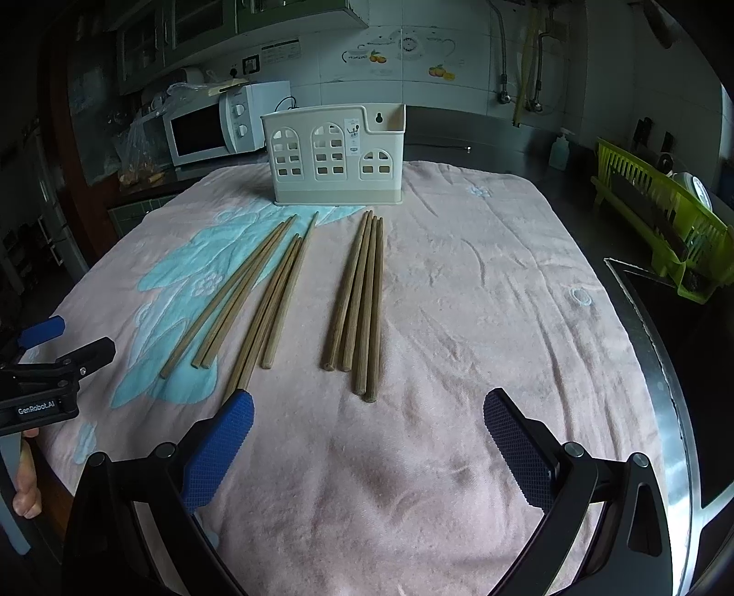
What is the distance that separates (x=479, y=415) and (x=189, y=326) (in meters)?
0.250

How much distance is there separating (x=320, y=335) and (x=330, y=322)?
0.015 m

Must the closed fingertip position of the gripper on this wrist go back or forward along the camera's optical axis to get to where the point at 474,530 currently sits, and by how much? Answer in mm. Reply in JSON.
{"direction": "back", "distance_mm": 18}

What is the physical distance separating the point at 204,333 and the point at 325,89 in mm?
1120

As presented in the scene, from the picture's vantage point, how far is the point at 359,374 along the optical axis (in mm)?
186

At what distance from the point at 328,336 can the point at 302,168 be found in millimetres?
264

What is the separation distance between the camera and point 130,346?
20.6 cm

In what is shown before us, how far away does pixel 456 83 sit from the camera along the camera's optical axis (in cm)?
76.2

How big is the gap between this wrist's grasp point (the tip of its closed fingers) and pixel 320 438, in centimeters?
5.6

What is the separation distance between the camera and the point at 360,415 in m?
0.168

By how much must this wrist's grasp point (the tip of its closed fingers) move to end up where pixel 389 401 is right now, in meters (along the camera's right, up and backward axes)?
(0.014, -0.021, -0.045)

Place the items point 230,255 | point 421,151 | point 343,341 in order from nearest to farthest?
point 343,341 < point 230,255 < point 421,151

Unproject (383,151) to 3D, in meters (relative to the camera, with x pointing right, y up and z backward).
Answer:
(0.022, 0.208, -0.325)

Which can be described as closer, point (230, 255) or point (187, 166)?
point (230, 255)

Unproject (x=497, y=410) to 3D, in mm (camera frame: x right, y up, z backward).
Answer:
(49, -37, -93)

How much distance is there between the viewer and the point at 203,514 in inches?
4.52

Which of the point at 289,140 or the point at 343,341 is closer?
the point at 343,341

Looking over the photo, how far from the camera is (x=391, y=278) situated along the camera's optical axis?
0.260 metres

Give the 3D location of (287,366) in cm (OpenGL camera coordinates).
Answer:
(-5.7, -3.9, -19.5)

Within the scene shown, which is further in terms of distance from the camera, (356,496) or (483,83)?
(483,83)

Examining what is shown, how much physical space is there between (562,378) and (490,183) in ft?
1.391

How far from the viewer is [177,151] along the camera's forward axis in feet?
2.597

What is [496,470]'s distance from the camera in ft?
0.445

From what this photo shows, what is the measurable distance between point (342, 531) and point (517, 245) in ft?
1.099

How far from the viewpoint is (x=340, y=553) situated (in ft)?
0.349

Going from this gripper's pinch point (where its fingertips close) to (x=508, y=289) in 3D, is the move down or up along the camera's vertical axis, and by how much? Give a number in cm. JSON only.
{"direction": "up", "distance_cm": 5.8}

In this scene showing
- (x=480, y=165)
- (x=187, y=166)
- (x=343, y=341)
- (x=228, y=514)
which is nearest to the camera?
(x=228, y=514)
